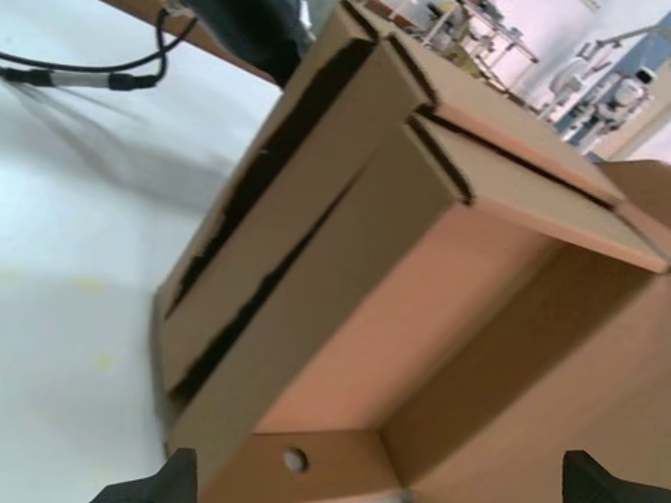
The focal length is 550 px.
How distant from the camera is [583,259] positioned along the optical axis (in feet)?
1.173

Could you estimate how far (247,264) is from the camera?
29.3cm

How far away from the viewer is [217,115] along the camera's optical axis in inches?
24.21

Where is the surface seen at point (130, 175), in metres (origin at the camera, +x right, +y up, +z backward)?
(-0.173, 0.064, -0.461)

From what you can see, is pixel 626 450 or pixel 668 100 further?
pixel 668 100

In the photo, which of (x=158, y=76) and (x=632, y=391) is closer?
(x=632, y=391)

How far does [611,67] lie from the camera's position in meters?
6.076

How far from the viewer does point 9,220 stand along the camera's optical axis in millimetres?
361

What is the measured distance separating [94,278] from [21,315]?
0.057 metres

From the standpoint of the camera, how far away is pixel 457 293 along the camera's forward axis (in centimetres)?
35.3

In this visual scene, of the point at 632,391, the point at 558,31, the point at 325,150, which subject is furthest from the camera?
the point at 558,31

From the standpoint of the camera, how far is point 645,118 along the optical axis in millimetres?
6717

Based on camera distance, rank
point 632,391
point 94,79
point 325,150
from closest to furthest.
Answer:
point 325,150, point 632,391, point 94,79

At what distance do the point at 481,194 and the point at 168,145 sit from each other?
0.402m

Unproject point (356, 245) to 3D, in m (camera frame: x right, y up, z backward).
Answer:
(0.009, 0.002, -0.225)

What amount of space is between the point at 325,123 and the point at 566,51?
22.187ft

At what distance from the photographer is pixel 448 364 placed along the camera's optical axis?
0.414 meters

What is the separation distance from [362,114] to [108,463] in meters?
0.229

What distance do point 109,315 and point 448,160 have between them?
0.260 metres

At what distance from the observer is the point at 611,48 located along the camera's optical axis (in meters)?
6.058

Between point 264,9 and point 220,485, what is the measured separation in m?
0.319

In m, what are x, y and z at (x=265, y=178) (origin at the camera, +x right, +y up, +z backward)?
(-0.038, 0.040, -0.300)

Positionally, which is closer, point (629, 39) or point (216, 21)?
point (216, 21)
